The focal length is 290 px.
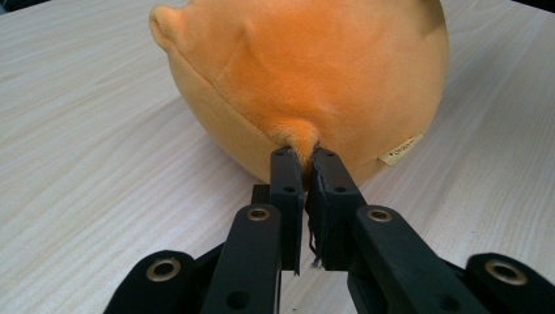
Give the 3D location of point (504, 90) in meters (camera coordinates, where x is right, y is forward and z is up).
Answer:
(0.192, 0.238, 0.056)

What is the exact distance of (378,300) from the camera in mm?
64

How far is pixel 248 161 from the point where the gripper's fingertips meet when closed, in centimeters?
3.4

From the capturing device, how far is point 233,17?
0.115 m

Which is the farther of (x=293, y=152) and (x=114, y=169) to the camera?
(x=114, y=169)

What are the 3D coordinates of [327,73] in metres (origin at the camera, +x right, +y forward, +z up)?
(0.021, 0.116, 0.034)

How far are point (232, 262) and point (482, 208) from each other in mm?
172

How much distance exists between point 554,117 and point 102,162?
33.0cm

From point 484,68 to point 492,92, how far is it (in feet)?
0.114

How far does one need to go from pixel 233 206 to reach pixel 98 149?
0.326 ft

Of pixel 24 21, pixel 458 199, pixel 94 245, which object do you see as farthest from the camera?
pixel 24 21

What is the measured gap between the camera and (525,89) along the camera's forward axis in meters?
0.240

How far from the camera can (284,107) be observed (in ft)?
0.332

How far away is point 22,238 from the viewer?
0.481 ft

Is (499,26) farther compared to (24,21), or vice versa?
(499,26)

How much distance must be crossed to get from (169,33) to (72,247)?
11.9cm

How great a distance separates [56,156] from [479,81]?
329 mm

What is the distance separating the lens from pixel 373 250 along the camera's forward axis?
6.1cm

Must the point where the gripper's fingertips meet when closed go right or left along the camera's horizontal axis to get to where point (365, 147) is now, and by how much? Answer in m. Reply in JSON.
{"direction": "right", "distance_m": 0.025}

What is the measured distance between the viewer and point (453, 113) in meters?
0.219

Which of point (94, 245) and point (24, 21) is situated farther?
point (24, 21)

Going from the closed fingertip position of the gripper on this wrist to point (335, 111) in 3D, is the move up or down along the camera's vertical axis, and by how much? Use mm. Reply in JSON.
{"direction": "up", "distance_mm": 24}

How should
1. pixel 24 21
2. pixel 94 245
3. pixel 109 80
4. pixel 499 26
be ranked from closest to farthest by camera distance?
pixel 94 245 → pixel 109 80 → pixel 24 21 → pixel 499 26

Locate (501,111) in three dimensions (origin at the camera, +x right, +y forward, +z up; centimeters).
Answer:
(17.6, 22.1, 3.6)

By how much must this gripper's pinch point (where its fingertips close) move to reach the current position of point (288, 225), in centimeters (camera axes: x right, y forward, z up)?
(-0.7, -3.5, -1.2)

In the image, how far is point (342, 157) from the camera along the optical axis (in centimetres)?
11.4

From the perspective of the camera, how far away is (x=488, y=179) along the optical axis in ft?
0.592
